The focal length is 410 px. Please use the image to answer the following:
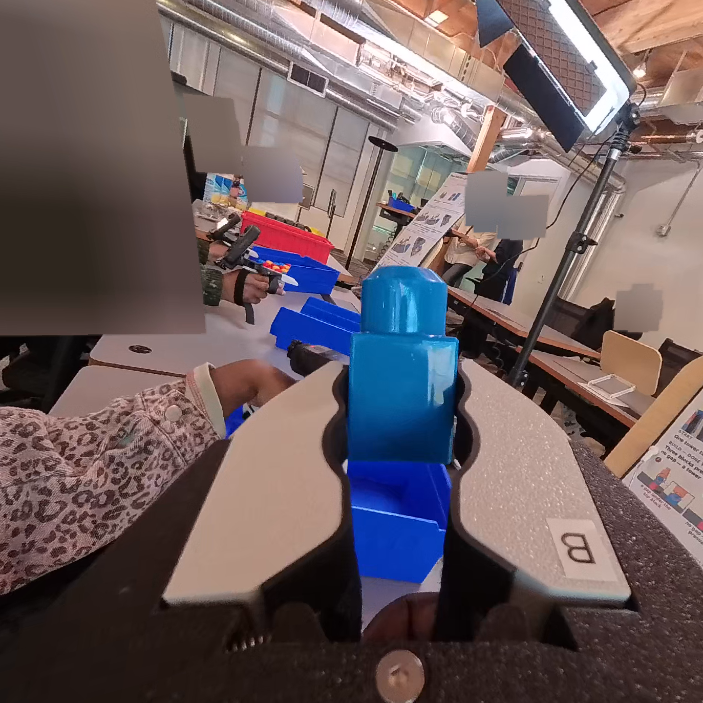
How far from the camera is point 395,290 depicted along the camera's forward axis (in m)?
0.118

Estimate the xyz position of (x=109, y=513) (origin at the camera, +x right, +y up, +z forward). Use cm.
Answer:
(-19.1, -13.5, 35.2)

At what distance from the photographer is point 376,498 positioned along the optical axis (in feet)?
1.930

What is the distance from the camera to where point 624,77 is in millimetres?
657

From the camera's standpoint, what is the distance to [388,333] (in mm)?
118

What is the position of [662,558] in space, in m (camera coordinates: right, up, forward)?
(0.052, -0.035, 0.059)

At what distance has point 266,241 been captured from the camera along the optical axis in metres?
1.960

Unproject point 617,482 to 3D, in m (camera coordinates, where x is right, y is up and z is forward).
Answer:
(0.054, -0.027, 0.074)

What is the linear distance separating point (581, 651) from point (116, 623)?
6.5 centimetres

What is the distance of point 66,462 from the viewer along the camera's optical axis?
35.0cm

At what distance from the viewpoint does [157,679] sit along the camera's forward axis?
0.172 feet

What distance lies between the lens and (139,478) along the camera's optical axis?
36.6cm

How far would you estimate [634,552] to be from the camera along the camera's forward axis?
0.060 meters
